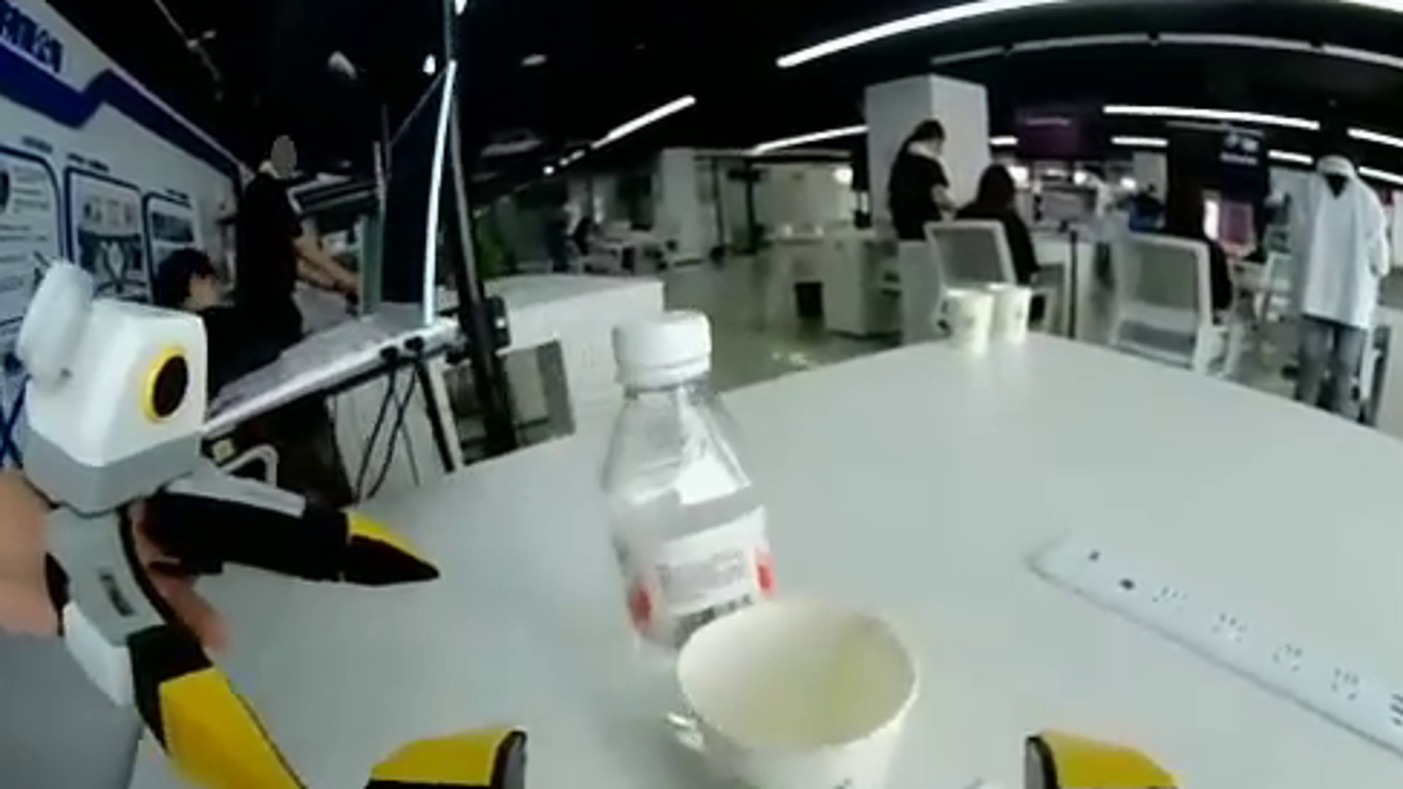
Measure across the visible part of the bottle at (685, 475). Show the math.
Actual span ≈ 4.7 cm
Opposite edges: (606, 494), (738, 463)
Apparent span = sqrt((738 - 606)^2 + (494 - 463)^2) = 136 px
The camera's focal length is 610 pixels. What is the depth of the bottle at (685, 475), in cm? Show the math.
Depth = focal length * actual span / apparent span = 610 * 4.7 / 136 = 21.1 cm
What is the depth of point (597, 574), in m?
0.378
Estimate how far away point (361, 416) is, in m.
1.541
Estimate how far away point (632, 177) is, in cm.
475.3
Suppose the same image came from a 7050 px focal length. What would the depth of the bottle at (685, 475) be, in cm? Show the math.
Depth = focal length * actual span / apparent span = 7050 * 4.7 / 136 = 243.6 cm
